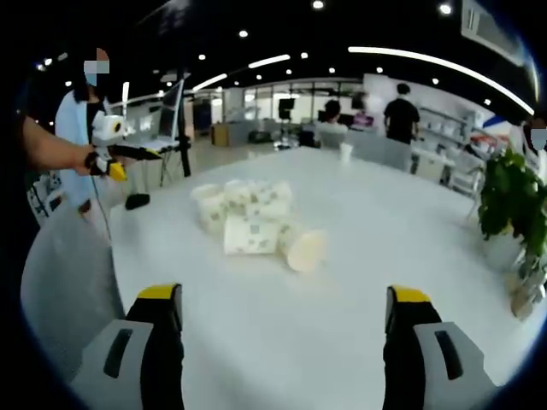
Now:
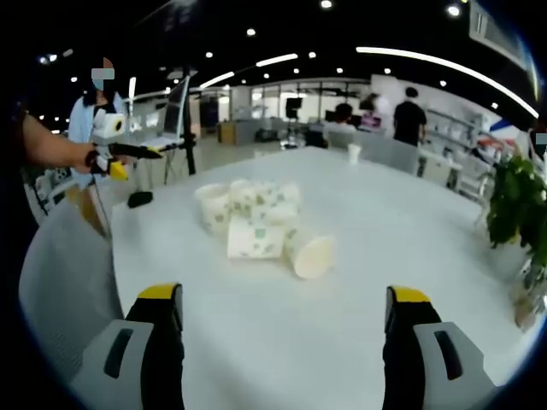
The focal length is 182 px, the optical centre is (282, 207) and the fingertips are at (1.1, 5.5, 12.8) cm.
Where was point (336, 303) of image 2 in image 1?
[330, 296]
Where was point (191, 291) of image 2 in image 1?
[190, 290]
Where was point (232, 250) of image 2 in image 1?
[229, 247]
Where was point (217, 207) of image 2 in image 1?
[213, 206]
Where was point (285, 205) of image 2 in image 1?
[279, 203]
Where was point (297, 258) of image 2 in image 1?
[290, 253]
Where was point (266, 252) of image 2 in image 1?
[260, 247]
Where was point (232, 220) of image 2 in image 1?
[227, 218]
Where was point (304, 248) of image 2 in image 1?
[297, 243]
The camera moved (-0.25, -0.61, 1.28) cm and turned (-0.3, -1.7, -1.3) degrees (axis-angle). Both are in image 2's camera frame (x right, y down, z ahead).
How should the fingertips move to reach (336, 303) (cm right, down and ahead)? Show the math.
Match in image 1: (330, 296)
Lens distortion: too large to triangulate
Depth by eye ≈ 22.1 cm
Right of the camera ≈ 7.5 cm
Down from the camera ≈ 13.4 cm
From the fingertips = (right, down, depth) − fingertips = (7.5, 13.4, 22.1) − (1.1, 5.5, 12.8) = (6.4, 7.9, 9.3) cm
Between the fingers? no
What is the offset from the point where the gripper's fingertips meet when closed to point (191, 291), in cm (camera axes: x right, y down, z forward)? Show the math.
Match in image 1: (190, 290)
Lens distortion: too large to triangulate
Depth by eye ≈ 22.4 cm
Right of the camera ≈ -13.5 cm
Down from the camera ≈ 12.4 cm
From the fingertips = (right, down, depth) − fingertips = (-13.5, 12.4, 22.4) − (1.1, 5.5, 12.8) = (-14.6, 6.9, 9.6) cm
Between the fingers? no
